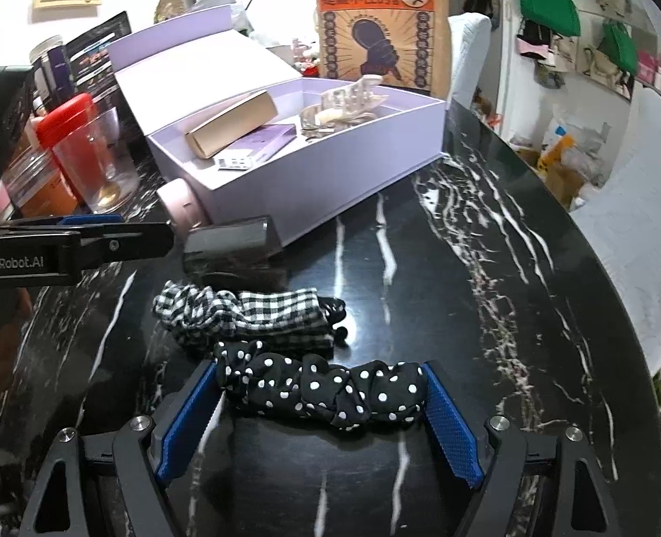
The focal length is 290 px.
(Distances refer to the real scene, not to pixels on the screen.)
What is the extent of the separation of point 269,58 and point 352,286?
1.253ft

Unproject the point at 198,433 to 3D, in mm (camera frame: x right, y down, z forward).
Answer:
(-45, 55, 79)

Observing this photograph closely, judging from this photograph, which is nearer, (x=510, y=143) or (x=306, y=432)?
(x=306, y=432)

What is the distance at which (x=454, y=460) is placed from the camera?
0.066 metres

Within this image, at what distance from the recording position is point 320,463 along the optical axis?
96 mm

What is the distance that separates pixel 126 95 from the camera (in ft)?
0.862

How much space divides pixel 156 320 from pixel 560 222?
12.16 inches

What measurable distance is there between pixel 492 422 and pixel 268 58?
1.529 feet

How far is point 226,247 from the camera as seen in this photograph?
0.397 feet

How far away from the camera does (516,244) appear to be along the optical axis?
16.9 centimetres

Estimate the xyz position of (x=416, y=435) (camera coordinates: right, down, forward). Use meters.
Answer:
(0.036, 0.068, 0.100)

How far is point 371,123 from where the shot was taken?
0.574 ft

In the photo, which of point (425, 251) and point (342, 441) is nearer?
point (342, 441)

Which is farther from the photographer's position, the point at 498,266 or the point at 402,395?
the point at 498,266

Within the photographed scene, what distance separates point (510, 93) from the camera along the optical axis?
4.486 ft

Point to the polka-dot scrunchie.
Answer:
(322,392)

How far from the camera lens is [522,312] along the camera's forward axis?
0.438 ft

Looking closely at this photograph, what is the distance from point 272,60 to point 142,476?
462 mm
